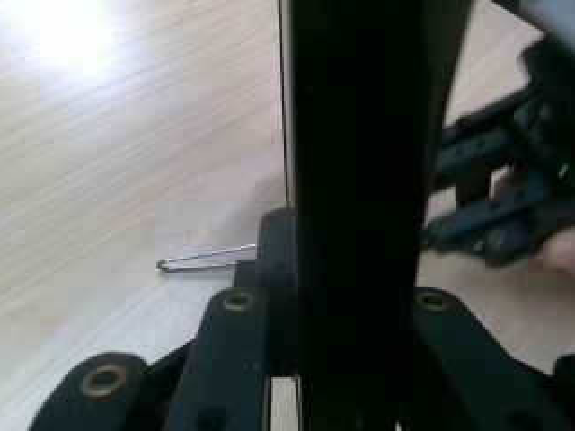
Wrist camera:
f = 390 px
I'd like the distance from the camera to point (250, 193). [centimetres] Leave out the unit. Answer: 25.5
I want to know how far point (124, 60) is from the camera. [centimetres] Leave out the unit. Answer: 29.7
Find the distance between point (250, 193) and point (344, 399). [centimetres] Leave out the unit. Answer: 19.1
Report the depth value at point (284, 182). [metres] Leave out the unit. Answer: 0.264
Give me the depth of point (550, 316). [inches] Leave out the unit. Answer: 9.7
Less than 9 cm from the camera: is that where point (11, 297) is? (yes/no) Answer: no
